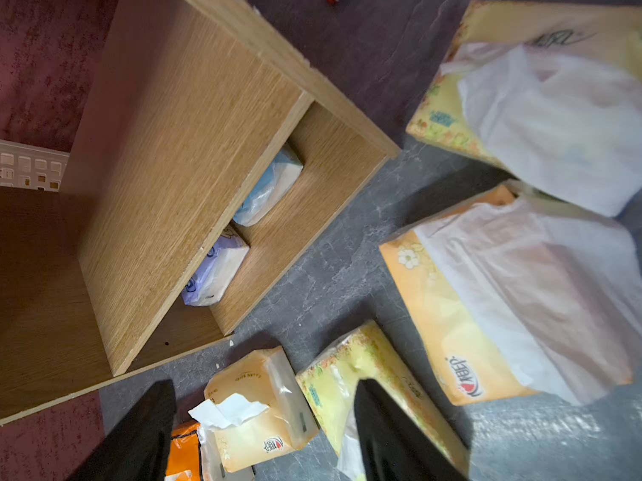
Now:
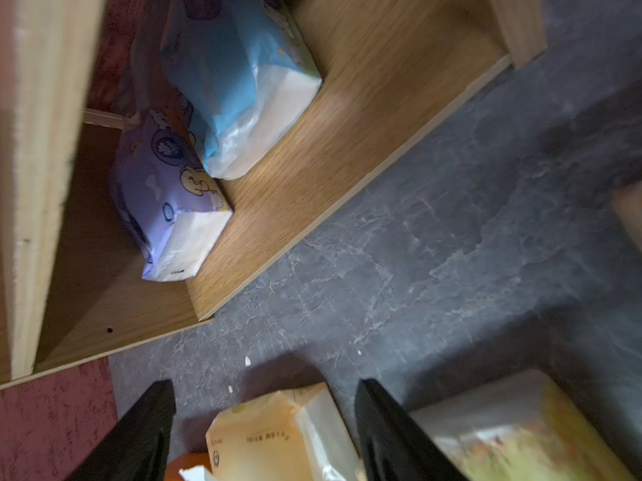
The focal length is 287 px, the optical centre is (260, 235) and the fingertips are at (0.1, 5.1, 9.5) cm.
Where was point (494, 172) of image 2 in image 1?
[355, 231]
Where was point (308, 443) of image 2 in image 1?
[271, 376]
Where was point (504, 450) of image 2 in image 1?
[349, 345]
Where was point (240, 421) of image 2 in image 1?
[229, 373]
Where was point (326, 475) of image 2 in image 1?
[280, 391]
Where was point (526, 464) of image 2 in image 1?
[355, 348]
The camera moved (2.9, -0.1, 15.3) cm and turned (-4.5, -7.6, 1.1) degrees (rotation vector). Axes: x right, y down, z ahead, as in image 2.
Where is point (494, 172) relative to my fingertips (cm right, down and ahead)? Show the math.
Same point in image 1: (355, 231)
Lens distortion: small
Corrected for the turn = (355, 231) rotated by (4.5, 7.6, -1.1) degrees = (400, 205)
Parallax in x = 400 − 494 = -94 px
Pixels from centre = 400 − 260 = 140 px
Depth = (focal length × move right − pixels from centre × move ahead) ÷ parallax = (287 × 2.9 − 140 × 15.3) ÷ (-94) = (832.3 − 2142) ÷ (-94) = -1309.7 ÷ (-94) = 13.9 cm
Right of the camera ≈ 11.4 cm
Down from the camera ≈ -2.8 cm
Offset = (right, down, depth) − fingertips = (11.4, -2.8, 13.9) − (0.1, 5.1, 9.5) = (11.3, -7.9, 4.4) cm
Would closing now pinch that exact spot? no
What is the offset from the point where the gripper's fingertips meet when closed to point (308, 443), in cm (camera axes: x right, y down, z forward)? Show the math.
Same point in image 1: (271, 376)
Lens distortion: small
Corrected for the turn = (271, 376) rotated by (4.5, 7.6, -1.1) degrees = (311, 350)
Parallax in y = 350 − 443 = -93 px
Pixels from centre = 350 − 235 = 115 px
Depth = (focal length × move down − pixels from centre × move ahead) ÷ parallax = (287 × (-0.1) − 115 × 15.3) ÷ (-93) = (-28.7 − 1759.5) ÷ (-93) = -1788.2 ÷ (-93) = 19.2 cm
Right of the camera ≈ 3.3 cm
Down from the camera ≈ 13.0 cm
Offset = (right, down, depth) − fingertips = (3.3, 13.0, 19.2) − (0.1, 5.1, 9.5) = (3.2, 7.9, 9.7) cm
Would closing now pinch that exact spot? no
